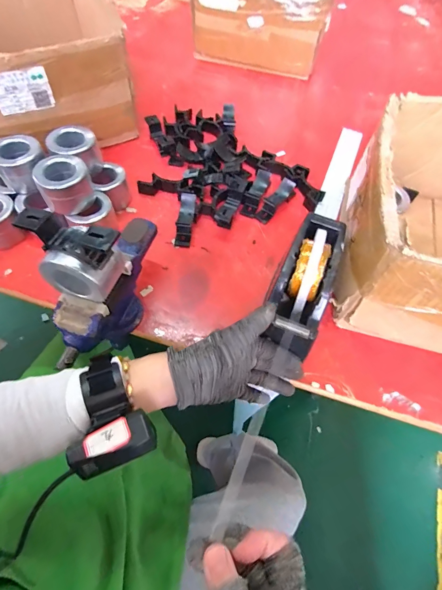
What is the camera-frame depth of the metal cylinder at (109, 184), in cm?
53.3
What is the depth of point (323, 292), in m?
0.358
